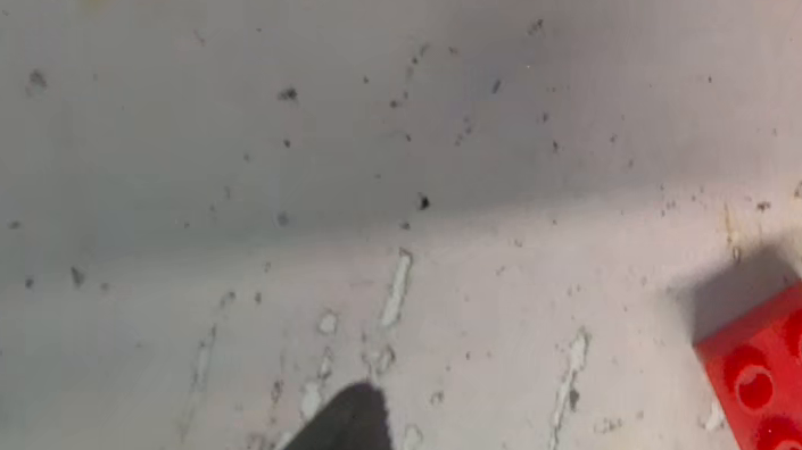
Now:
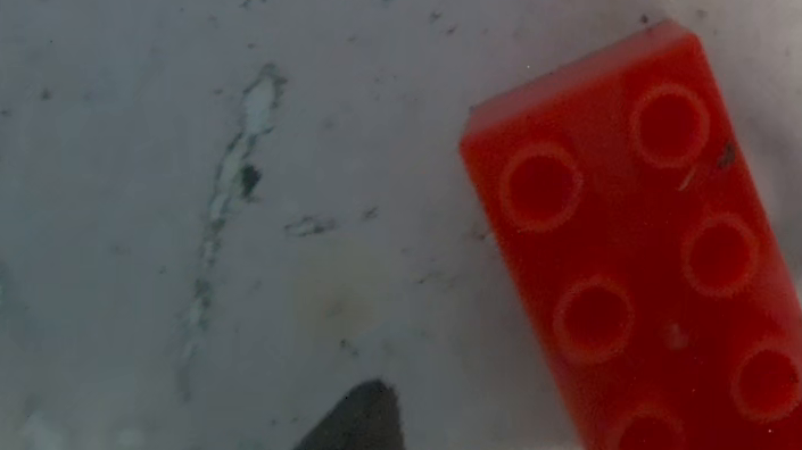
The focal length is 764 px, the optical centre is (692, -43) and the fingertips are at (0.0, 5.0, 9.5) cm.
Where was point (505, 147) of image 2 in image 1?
[728, 360]
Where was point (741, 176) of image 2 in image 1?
out of view
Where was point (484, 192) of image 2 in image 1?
[718, 390]
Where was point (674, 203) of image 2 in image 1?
out of view
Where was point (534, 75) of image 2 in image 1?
[729, 319]
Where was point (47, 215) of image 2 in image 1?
[468, 428]
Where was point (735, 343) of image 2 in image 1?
out of view
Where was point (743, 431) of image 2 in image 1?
out of view
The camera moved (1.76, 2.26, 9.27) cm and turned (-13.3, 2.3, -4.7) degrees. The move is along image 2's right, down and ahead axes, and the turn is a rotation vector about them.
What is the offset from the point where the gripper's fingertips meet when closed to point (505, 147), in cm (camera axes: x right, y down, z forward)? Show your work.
Same point in image 1: (728, 360)
Lens distortion: small
Corrected for the turn = (728, 360) rotated by (13.3, -2.3, 4.7) degrees = (672, 155)
Shift in x = 672 - 505 = 167 px
Pixels from centre = 672 - 692 = -20 px
Depth = (focal length × move right - pixels from centre × move ahead) / shift = (764 × 1.76 - (-20) × 9.27) / 167 = (1344.64 - (-185.4)) / 167 = 1530.04 / 167 = 9.2 cm
Right of the camera ≈ -2.2 cm
Down from the camera ≈ 2.1 cm
Offset = (right, down, depth) - fingertips = (-2.2, 2.1, 9.2) - (0.0, 5.0, 9.5) = (-2.2, -2.9, -0.3) cm
Between the fingers? no
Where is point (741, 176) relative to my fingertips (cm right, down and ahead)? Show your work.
Same point in image 1: out of view, so can't triangulate
Depth ≈ 9.5 cm
Right of the camera ≈ 0.6 cm
Down from the camera ≈ 2.5 cm
Offset = (right, down, depth) - fingertips = (0.6, 2.5, 9.5) - (0.0, 5.0, 9.5) = (0.6, -2.5, 0.0) cm
Between the fingers? no
